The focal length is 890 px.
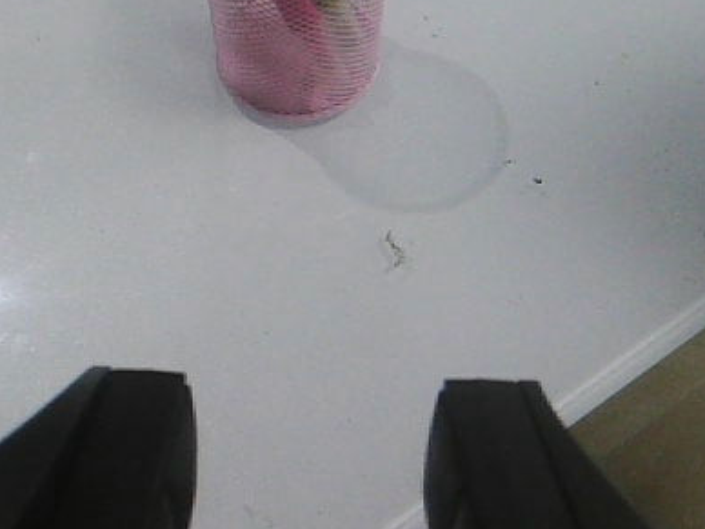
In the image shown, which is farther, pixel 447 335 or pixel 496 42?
pixel 496 42

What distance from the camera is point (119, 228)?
389mm

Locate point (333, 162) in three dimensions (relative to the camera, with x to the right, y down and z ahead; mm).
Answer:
(-9, -47, 406)

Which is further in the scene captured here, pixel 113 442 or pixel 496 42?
pixel 496 42

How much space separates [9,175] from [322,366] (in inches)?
6.65

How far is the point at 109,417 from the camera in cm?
10.3

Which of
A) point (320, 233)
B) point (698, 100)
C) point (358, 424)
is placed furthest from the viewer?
point (698, 100)

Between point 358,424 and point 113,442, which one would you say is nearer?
point 113,442

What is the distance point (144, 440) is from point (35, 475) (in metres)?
0.014

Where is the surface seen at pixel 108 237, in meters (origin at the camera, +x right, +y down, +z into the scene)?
(-0.107, -0.012, 0.387)

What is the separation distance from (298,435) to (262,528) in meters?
0.037

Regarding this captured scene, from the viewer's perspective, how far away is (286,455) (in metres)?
0.347

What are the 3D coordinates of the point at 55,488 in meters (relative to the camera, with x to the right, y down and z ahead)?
(-0.029, 0.022, 0.088)

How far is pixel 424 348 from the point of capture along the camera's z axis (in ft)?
1.208

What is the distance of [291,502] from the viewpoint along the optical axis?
33.9 centimetres

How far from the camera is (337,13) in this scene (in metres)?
0.349

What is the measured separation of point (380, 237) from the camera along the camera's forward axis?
1.280 ft

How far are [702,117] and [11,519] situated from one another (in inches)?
15.90

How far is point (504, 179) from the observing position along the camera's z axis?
1.328 ft

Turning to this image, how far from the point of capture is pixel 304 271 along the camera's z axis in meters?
0.382

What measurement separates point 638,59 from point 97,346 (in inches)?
11.30

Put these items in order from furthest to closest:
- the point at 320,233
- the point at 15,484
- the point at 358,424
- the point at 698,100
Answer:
the point at 698,100, the point at 320,233, the point at 358,424, the point at 15,484

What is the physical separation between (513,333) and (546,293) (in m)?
0.024
